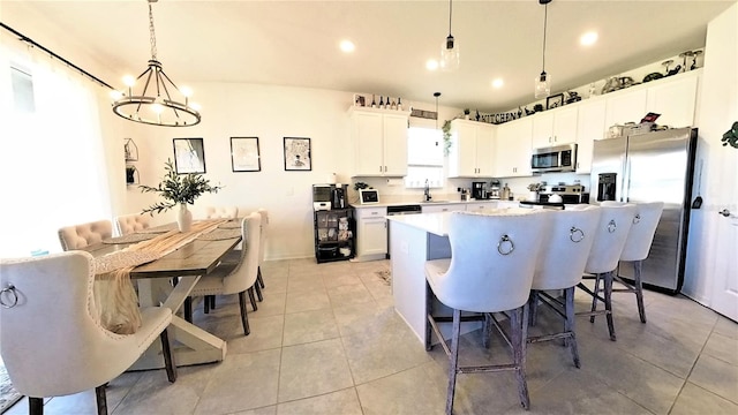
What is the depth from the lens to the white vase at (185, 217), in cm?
230.0
